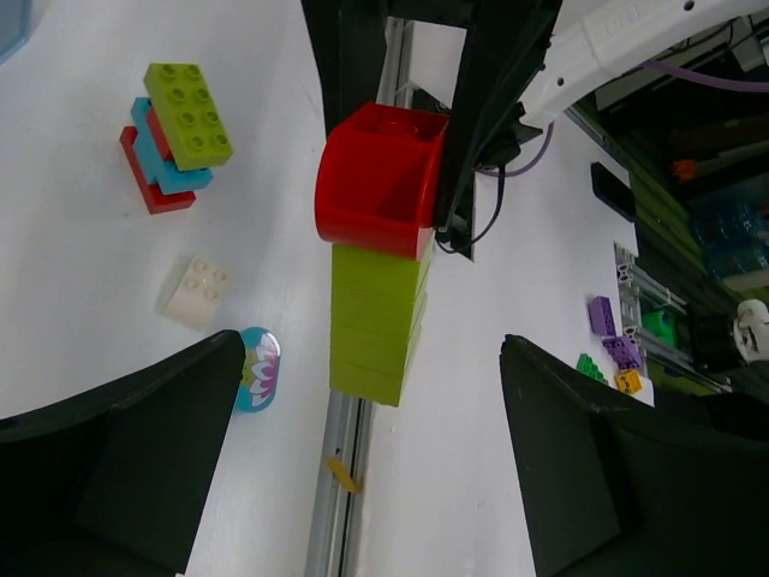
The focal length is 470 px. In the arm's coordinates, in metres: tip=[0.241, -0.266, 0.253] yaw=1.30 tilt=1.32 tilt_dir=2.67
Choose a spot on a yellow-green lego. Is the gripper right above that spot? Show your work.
Yellow-green lego: pixel (177, 89)
Going straight down, the gripper lands at: (169, 413)
Offset right in the picture ~ -0.051 m
Offset up in the picture ~ 0.182 m
Picture right, in the arm's axes = (cos(yaw), sin(yaw)) = (cos(1.30), sin(1.30)) = (0.267, 0.964)
Picture up, in the arm's axes = (-sin(yaw), cos(yaw)) = (-0.964, 0.267)
Move = offset right * picture right + offset up * picture up = -0.051 * (0.267, 0.964) + 0.182 * (-0.964, 0.267) = (-0.189, -0.001) m
Goal = tip + move = (0.241, -0.266) + (-0.189, -0.001) = (0.052, -0.267) m
Length of the move = sqrt((-0.189)**2 + (-0.001)**2) = 0.189 m
Lined up (within 0.02 m)? 0.189 >= 0.02, so no
